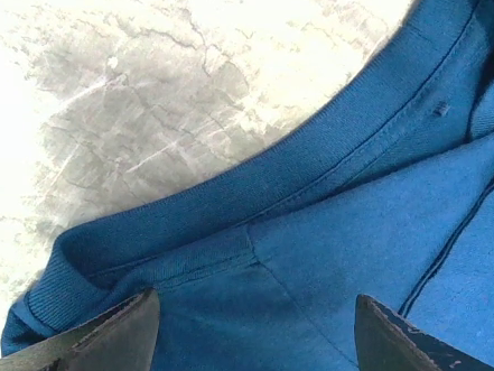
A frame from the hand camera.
**Does the blue cloth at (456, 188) appear on the left or right relative to the tool tip?**
Right for the blue cloth.

**Find the distance between the blue cloth and the camera. In centimeters, please. No need to be exact.**
16 cm from the camera.

